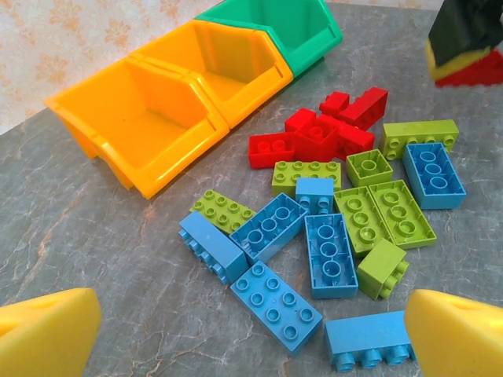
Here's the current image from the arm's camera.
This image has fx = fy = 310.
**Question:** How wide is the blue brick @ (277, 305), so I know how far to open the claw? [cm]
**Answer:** Roughly 3.1 centimetres.

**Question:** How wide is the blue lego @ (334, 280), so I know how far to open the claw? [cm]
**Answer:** Roughly 3.2 centimetres.

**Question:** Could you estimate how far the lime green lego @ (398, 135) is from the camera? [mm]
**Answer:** About 293 millimetres from the camera.

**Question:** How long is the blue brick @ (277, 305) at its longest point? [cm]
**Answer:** That's around 6.4 centimetres.

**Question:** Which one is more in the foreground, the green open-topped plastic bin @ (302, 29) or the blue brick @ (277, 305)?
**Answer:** That's the blue brick.

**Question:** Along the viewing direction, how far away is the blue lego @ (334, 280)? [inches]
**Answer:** Looks like 8.9 inches.

